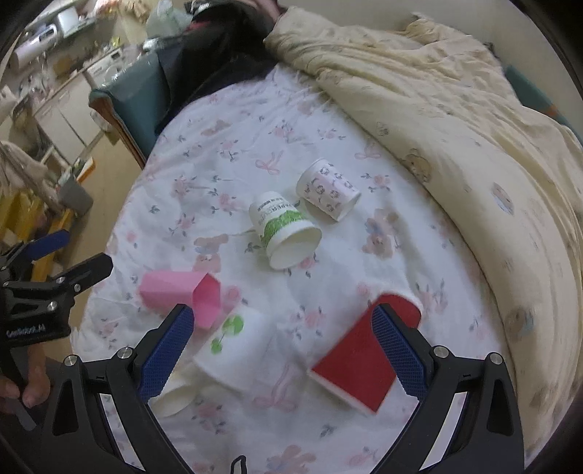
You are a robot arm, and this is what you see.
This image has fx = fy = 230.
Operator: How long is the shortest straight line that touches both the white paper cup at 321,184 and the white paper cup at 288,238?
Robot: 3.0 cm.
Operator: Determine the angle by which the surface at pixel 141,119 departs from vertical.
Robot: 0°.
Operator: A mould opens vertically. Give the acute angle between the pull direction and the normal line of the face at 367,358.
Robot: 24°.
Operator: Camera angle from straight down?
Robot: 27°.
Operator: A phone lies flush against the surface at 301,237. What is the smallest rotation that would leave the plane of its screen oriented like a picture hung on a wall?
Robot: 5°.
